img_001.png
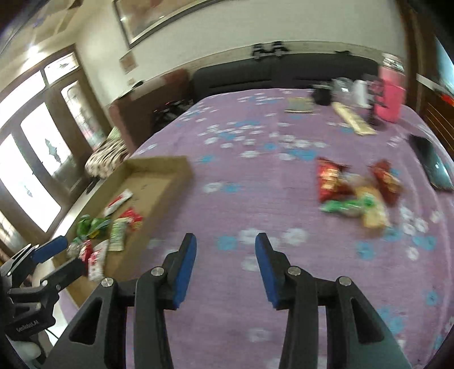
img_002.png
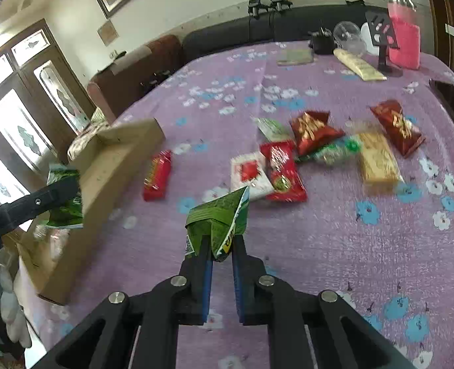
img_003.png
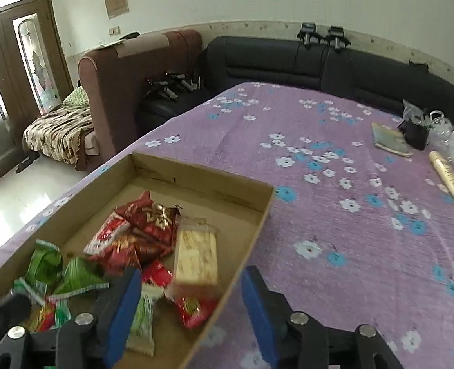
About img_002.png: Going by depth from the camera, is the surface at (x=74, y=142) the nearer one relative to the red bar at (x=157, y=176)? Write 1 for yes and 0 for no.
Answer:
0
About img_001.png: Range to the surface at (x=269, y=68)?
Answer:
~1121 millimeters
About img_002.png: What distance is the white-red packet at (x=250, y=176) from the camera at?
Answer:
~175 millimeters
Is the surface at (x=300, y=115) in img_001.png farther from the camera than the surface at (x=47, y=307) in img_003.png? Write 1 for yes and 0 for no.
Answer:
1
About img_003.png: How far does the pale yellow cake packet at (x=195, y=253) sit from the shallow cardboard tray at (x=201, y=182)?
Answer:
~105 millimeters
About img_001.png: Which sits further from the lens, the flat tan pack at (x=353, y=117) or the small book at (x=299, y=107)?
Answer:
the small book
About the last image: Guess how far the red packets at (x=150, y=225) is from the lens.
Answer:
~224 millimeters
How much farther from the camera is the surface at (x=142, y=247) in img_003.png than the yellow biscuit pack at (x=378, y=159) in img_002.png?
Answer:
54 millimeters
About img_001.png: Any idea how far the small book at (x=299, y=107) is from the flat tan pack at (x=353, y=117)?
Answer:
~160 millimeters
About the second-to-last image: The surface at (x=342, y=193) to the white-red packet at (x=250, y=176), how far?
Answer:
~82 millimeters
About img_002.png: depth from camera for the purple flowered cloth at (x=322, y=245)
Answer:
~130 millimeters
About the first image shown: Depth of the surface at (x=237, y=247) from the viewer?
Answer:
~194 millimeters
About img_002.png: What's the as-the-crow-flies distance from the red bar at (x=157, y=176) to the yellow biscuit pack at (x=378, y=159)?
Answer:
~231 millimeters
